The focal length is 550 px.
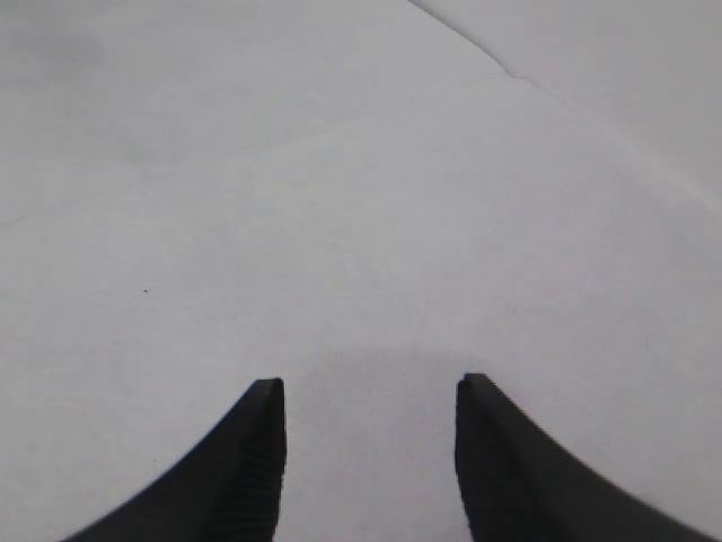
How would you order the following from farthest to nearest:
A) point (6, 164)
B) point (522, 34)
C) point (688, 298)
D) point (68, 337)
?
1. point (522, 34)
2. point (6, 164)
3. point (688, 298)
4. point (68, 337)

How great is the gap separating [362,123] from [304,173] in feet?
0.198

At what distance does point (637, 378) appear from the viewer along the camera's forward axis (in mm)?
238

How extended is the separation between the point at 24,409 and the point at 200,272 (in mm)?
86

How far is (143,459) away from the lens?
0.659 ft

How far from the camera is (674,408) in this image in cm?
23.0

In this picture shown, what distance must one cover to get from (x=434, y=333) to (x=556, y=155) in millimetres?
158

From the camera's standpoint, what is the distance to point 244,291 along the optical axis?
10.03 inches

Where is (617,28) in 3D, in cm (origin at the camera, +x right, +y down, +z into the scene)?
(13.8, -12.0, 30.9)

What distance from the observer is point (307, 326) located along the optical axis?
24.4 centimetres

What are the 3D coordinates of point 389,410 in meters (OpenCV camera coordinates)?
(0.009, 0.064, 0.220)

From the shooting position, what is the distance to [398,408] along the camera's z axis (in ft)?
0.725

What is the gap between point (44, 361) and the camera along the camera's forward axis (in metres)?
0.224

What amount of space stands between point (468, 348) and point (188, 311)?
124mm

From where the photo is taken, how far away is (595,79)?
0.336 meters

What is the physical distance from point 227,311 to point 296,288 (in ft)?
0.106

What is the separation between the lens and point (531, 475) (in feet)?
0.268

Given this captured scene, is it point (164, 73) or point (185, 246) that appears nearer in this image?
point (185, 246)

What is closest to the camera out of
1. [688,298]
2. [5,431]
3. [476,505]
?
[476,505]

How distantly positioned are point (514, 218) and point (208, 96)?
20.7cm

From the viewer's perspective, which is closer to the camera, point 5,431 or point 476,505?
point 476,505

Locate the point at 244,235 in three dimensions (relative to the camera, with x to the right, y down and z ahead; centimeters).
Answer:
(-6.2, -0.6, 27.9)

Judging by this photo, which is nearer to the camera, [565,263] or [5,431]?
[5,431]
